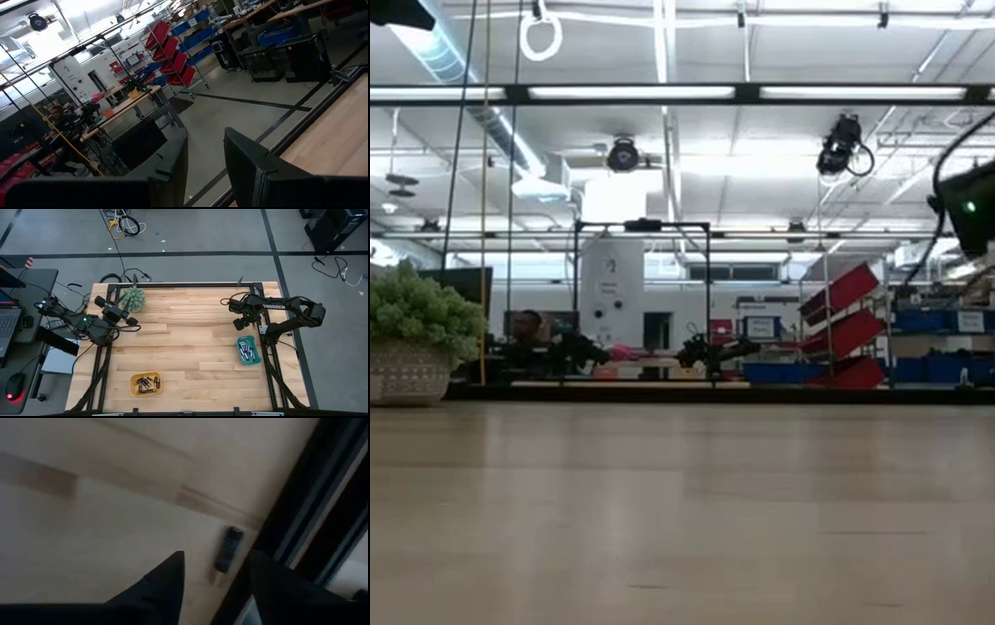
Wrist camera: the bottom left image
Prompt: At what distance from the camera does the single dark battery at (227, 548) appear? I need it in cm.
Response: Approximately 14.6 cm

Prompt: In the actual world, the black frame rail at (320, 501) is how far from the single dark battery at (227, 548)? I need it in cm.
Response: Approximately 6.7 cm

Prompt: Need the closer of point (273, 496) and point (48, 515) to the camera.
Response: Point (48, 515)

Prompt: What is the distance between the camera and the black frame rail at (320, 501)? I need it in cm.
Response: Approximately 12.8 cm

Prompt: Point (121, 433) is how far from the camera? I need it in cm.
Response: Approximately 10.2 cm

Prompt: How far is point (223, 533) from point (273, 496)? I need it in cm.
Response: Approximately 4.2 cm

